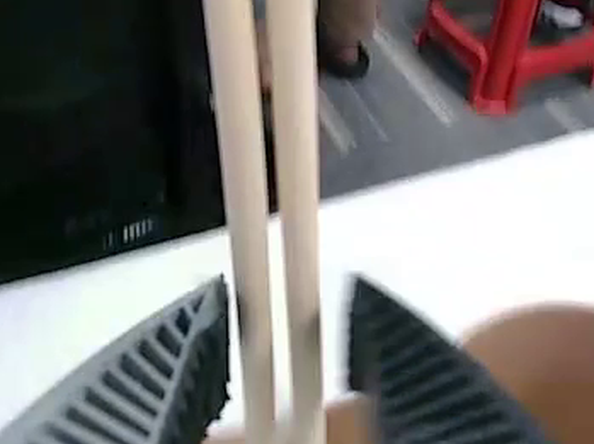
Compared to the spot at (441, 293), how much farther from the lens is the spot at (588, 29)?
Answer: 1387 millimeters
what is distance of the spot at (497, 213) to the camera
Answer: 468 millimeters
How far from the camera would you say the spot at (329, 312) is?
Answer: 434 millimeters
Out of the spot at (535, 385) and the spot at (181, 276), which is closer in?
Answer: The spot at (535, 385)
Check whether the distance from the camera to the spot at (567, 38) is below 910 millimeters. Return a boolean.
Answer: False
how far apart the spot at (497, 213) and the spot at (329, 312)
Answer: 122 millimeters
